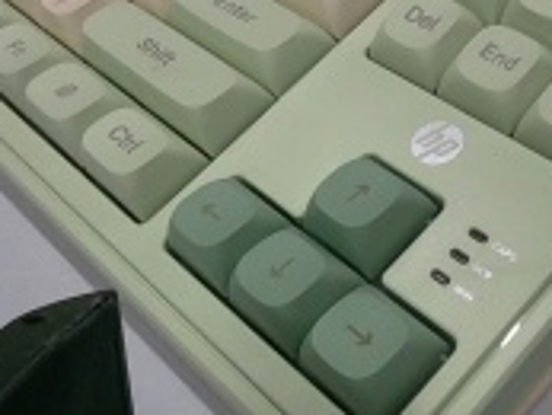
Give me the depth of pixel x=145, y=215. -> about 14.3cm
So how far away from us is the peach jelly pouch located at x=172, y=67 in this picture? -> no peach jelly pouch in this image
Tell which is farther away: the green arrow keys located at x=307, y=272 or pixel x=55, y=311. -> the green arrow keys located at x=307, y=272
